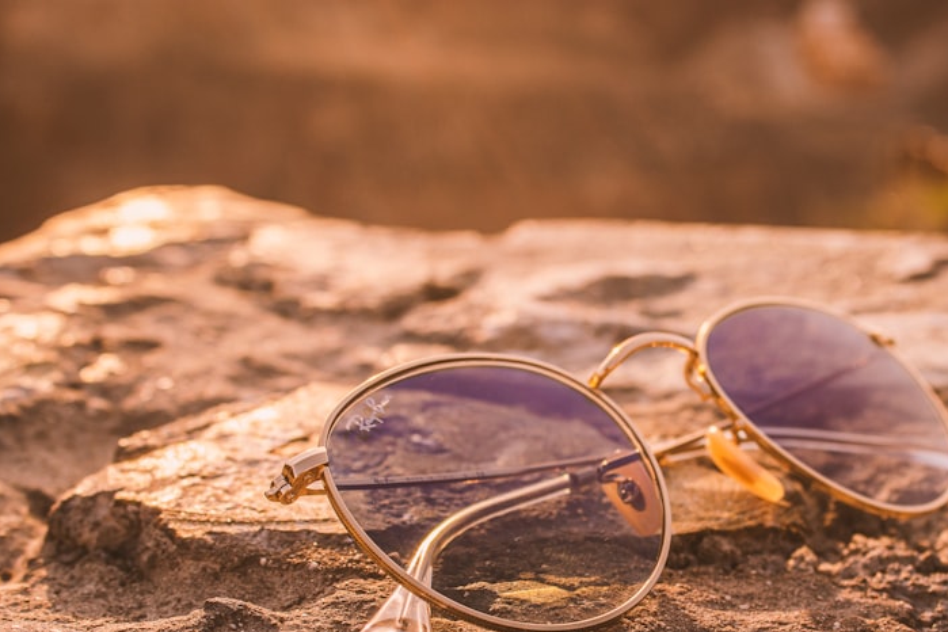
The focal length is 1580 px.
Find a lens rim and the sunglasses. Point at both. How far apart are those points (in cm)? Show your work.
Lens rim: pixel (441, 597), depth: about 21.9 cm
Sunglasses: pixel (593, 484), depth: about 24.5 cm
Gap across the image: about 2.5 cm
Depth gap = 24.5 - 21.9 = 2.6 cm
Total distance = sqrt(gap across the image^2 + depth gap^2) = sqrt(2.5^2 + 2.6^2) = 3.6 cm
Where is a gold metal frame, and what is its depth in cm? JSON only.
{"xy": [620, 353], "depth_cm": 26.0}
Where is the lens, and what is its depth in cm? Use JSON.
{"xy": [501, 491], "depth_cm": 24.0}
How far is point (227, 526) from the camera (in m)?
0.24
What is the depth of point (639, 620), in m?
0.23
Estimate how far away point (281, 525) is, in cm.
24.4
